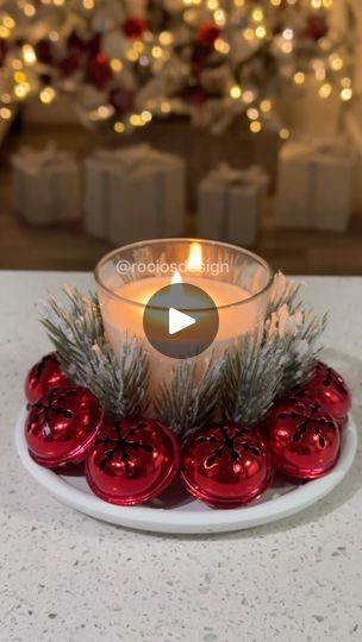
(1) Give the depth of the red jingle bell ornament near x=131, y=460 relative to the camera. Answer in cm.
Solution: I'd say 75 cm.
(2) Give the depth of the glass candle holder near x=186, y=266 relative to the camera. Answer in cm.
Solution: I'd say 84 cm.
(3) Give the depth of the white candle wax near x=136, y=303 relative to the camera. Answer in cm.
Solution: I'd say 77 cm.
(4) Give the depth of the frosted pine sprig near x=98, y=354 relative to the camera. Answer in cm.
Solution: I'd say 77 cm.
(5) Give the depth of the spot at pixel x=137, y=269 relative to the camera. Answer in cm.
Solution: I'd say 84 cm.
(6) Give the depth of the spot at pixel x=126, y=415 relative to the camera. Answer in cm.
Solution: I'd say 79 cm.
